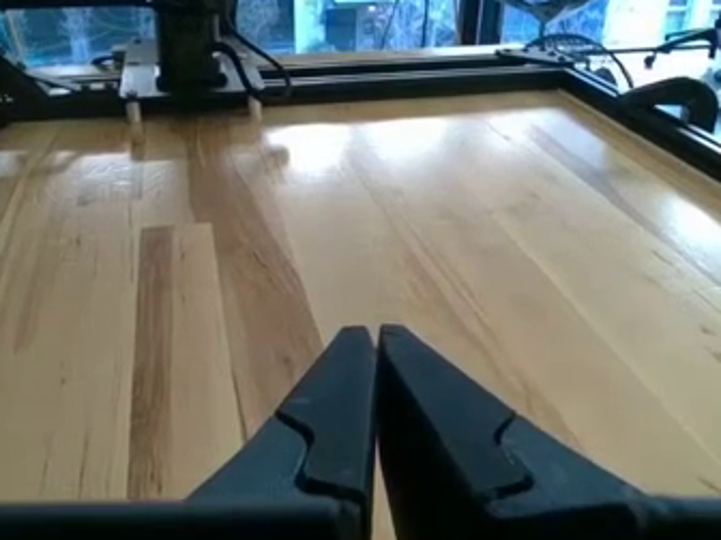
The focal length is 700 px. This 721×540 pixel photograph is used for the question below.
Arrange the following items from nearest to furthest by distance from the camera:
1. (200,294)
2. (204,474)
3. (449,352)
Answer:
(204,474) → (449,352) → (200,294)

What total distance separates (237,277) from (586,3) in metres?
3.21

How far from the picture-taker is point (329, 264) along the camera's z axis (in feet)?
1.31

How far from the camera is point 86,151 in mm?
530

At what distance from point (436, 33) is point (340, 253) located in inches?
120.51

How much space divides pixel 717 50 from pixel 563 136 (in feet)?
11.90

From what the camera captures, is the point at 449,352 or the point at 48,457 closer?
the point at 48,457

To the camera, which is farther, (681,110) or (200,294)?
(681,110)

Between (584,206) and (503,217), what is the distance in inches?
2.43

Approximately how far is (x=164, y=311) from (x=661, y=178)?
0.37 m

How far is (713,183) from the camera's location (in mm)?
515

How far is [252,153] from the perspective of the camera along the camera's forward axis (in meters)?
0.54

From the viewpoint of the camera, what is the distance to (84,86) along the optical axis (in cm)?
59.9

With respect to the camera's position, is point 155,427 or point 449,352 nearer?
point 155,427

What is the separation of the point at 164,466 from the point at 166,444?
0.01m

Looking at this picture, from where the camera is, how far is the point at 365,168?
0.52 meters

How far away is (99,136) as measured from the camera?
0.56 metres

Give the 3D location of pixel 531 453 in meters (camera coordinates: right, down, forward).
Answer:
(0.016, 0.017, 0.067)

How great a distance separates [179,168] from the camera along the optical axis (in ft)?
1.67

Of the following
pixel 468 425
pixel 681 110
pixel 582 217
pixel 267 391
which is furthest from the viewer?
pixel 681 110

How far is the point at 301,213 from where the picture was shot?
0.45 m

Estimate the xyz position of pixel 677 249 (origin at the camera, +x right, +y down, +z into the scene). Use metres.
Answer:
(0.187, -0.013, 0.429)

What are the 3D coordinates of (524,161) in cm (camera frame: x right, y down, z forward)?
(12.4, -8.3, 54.0)
